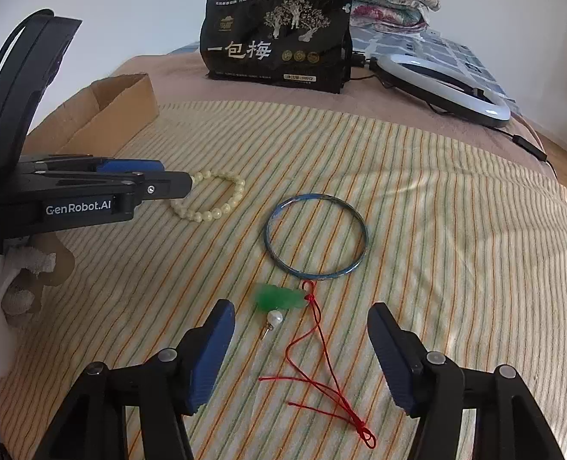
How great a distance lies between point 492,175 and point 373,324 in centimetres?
23.6

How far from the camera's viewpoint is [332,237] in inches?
6.95

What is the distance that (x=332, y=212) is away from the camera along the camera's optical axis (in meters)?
0.19

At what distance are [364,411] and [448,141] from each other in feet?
0.91

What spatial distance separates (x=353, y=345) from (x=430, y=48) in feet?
3.34

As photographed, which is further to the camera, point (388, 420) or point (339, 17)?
point (339, 17)

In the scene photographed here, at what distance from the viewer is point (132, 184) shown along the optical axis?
0.11 metres

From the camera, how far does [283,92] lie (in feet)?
1.08

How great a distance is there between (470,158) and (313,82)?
0.23 meters

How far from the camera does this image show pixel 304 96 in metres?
0.32

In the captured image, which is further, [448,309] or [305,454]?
[448,309]

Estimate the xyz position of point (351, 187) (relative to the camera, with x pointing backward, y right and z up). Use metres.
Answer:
(-0.202, 0.053, 0.034)

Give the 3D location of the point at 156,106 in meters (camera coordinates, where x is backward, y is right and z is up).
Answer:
(-0.298, -0.173, 0.166)

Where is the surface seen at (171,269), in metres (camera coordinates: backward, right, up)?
(-0.168, -0.077, -0.026)

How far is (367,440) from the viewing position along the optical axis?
0.317 feet

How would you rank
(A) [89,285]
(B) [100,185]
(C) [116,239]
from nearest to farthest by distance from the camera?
(B) [100,185]
(A) [89,285]
(C) [116,239]

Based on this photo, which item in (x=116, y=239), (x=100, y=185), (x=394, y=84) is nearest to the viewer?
(x=100, y=185)

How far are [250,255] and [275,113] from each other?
0.602ft

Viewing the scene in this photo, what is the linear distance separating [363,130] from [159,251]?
0.22 metres

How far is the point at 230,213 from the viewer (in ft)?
0.64

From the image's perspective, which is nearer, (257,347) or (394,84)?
(257,347)

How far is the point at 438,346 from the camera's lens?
0.13 metres

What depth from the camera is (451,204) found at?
0.626ft
